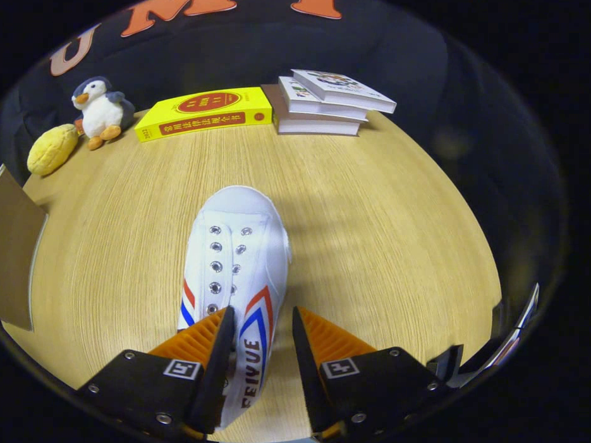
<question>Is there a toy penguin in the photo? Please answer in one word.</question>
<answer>Yes</answer>
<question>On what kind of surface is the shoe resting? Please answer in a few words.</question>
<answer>A light wood-grain tabletop</answer>
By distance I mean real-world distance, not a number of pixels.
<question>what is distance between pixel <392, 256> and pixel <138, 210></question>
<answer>31.1 cm</answer>
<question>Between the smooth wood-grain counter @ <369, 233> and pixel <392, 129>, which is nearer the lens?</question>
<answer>the smooth wood-grain counter @ <369, 233></answer>
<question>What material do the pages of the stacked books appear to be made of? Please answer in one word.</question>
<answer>Paper</answer>
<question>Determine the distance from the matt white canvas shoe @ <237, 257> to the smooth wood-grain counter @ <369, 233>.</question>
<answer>15.2 cm</answer>
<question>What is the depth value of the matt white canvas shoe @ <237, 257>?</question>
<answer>14.3 cm</answer>
